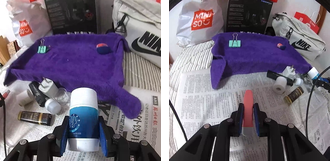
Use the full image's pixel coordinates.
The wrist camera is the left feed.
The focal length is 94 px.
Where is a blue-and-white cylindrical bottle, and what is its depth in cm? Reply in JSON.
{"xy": [83, 117], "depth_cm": 9.4}
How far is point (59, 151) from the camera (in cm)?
6.3
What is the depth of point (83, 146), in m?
0.08
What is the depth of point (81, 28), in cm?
31.0
